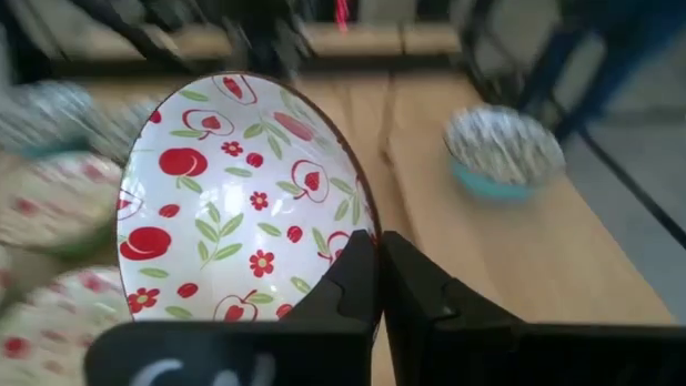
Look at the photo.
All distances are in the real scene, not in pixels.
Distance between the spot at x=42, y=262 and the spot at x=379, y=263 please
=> 44.1 centimeters.
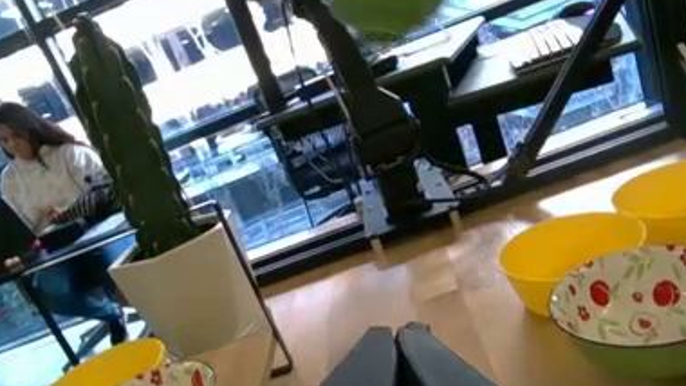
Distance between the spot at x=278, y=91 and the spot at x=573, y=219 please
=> 91.6 centimeters.
